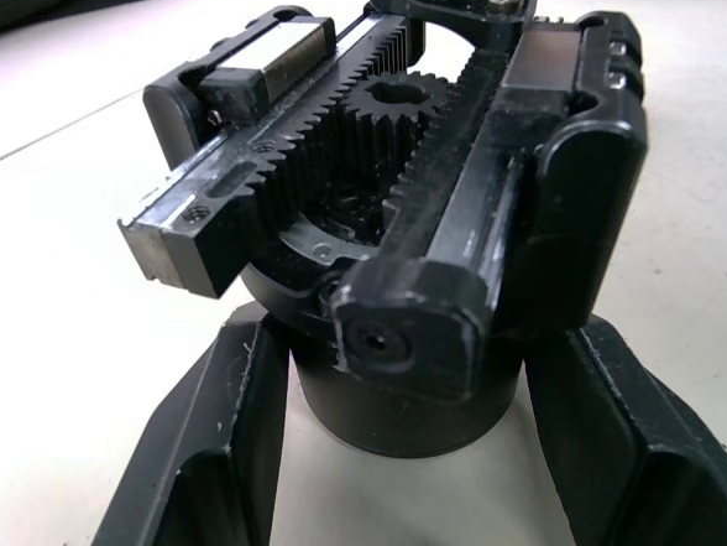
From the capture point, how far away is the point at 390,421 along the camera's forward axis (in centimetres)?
8.0

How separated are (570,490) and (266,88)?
71 mm

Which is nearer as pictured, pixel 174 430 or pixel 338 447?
pixel 174 430

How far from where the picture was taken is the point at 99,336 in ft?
0.414

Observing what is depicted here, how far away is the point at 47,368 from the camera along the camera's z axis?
120 mm

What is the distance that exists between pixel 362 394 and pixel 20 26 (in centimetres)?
47.2

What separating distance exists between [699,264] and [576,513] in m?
0.085

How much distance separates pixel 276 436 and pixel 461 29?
0.235 feet

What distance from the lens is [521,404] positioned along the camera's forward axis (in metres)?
0.097

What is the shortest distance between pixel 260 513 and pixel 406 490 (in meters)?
0.033

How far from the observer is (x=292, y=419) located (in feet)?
0.324

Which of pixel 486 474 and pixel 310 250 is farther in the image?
pixel 486 474

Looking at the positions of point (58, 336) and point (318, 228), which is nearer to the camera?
point (318, 228)

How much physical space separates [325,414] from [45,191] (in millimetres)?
169

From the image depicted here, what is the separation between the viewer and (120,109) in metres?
0.253

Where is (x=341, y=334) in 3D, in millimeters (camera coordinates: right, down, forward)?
(-2, 7, 52)

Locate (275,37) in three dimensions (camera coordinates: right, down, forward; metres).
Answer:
(-0.013, -0.034, 0.071)

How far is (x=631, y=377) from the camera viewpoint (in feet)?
0.208

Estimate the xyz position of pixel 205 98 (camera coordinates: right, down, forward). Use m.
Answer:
(-0.021, -0.023, 0.065)

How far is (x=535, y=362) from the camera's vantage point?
8.1 centimetres

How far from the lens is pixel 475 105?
0.066 metres

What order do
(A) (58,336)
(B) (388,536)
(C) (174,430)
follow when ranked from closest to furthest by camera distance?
(C) (174,430), (B) (388,536), (A) (58,336)

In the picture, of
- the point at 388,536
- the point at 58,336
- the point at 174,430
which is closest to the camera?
the point at 174,430
